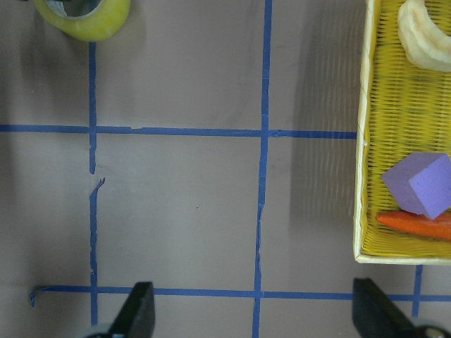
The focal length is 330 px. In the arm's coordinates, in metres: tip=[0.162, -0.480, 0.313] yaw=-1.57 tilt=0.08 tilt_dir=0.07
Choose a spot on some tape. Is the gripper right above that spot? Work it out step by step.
Tape: at (96, 26)
Going straight down, the gripper lands at: (237, 202)
Offset right in the picture ~ -0.176 m
Offset up in the picture ~ 0.237 m
Picture right, in the arm's axes = (cos(yaw), sin(yaw)) = (cos(-1.57), sin(-1.57)) = (0.001, -1.000)
Picture up, in the arm's axes = (-sin(yaw), cos(yaw)) = (1.000, 0.001)
Move = offset right * picture right + offset up * picture up = -0.176 * (0.001, -1.000) + 0.237 * (1.000, 0.001) = (0.237, 0.176) m
New position = tip + move = (0.162, -0.480) + (0.237, 0.176) = (0.399, -0.304) m
Length of the move = sqrt(0.237**2 + 0.176**2) = 0.295 m
Lined up (within 0.02 m)? 0.295 >= 0.02, so no
